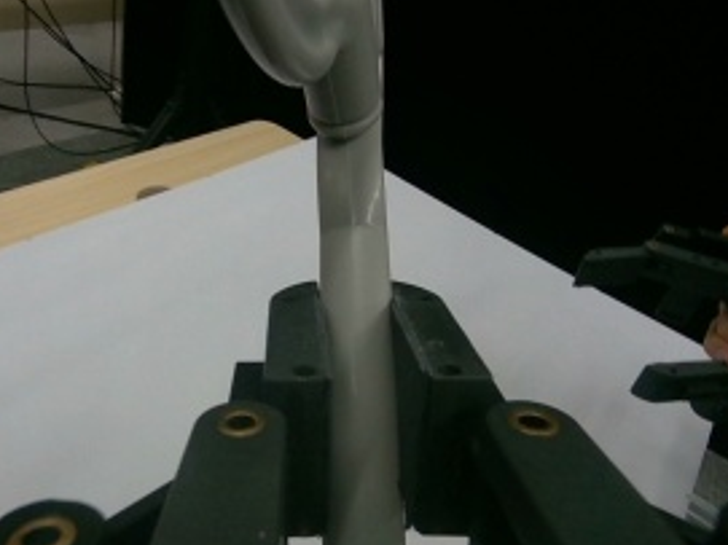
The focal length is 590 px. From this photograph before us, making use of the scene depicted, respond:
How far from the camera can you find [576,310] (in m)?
0.583

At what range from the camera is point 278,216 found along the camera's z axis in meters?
0.575

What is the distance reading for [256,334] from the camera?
0.442 meters

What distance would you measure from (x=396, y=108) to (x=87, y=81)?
4.569 ft

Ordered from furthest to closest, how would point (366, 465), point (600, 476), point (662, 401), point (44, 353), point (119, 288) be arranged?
point (119, 288) > point (44, 353) > point (662, 401) > point (366, 465) > point (600, 476)

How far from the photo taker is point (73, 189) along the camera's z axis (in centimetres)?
54.4

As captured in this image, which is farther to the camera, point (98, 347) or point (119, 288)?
point (119, 288)

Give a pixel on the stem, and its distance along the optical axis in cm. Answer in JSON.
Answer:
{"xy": [355, 371], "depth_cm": 9.3}

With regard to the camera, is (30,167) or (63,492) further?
(30,167)

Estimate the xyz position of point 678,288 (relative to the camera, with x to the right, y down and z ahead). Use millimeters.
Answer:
(182, 10, 359)

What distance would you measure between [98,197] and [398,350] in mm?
530

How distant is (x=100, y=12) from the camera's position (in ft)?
5.577

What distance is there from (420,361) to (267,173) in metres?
0.577

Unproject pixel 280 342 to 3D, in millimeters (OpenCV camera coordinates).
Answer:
(-12, 10, 85)

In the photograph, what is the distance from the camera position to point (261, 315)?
459 mm

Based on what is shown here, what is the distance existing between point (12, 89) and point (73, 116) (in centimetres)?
26.0

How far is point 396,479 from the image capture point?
0.087 m

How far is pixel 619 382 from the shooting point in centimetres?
51.6
